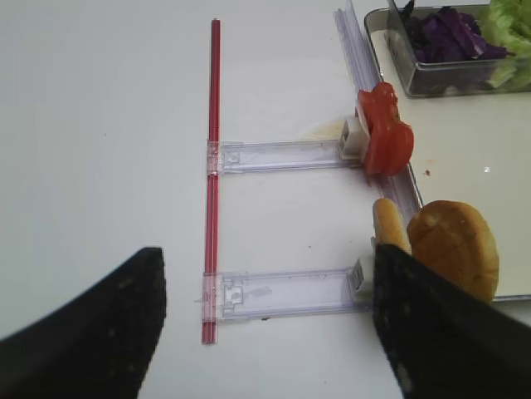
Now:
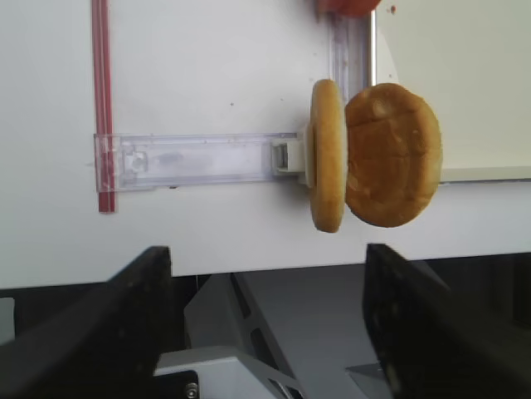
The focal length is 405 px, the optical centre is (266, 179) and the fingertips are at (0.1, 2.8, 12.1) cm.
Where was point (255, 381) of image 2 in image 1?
out of view
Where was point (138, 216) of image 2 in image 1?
[234, 346]
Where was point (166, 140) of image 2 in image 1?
[258, 277]
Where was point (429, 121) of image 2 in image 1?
[471, 211]
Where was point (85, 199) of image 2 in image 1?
[190, 330]
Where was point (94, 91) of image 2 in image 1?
[206, 242]
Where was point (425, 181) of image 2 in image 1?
[485, 258]
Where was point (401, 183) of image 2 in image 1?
[466, 267]
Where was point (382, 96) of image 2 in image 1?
[430, 209]
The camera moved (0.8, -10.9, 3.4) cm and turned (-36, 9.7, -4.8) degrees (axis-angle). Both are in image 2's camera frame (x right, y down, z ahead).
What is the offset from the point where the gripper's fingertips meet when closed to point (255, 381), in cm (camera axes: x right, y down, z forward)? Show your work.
Same point in image 1: out of view, so can't triangulate
Depth ≈ 29.0 cm
Right of the camera ≈ -0.8 cm
Down from the camera ≈ 14.3 cm
From the fingertips = (right, down, depth) - fingertips = (-0.8, 14.3, 29.0) - (0.1, 2.8, 12.1) = (-0.9, 11.5, 16.9) cm
Is that point where the fingertips would close? no
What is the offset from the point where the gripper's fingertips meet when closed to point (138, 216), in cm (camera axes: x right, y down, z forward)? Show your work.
Same point in image 1: (234, 346)
Lens distortion: small
With the camera's turn undone = (234, 346) rotated by (36, -9.7, 4.8) degrees = (162, 75)
Disparity in y = 75 - 216 = -141 px
Pixels from centre = 75 - 179 = -104 px
Depth = (focal length * move down - pixels from centre * move ahead) / disparity = (405 * (-10.9) - (-104) * 3.4) / (-141) = (-4414.5 - (-353.6)) / (-141) = -4060.9 / (-141) = 28.8 cm
Right of the camera = (x - centre x) * depth / focal length = (138 - 266) * 28.8 / 405 = -9.1 cm
Down from the camera = (y - centre y) * depth / focal length = (216 - 179) * 28.8 / 405 = 2.6 cm
From the fingertips = (right, down, depth) - fingertips = (-9.1, 2.6, 28.8) - (0.1, 2.8, 12.1) = (-9.2, -0.2, 16.7) cm
Is that point where the fingertips would close? no
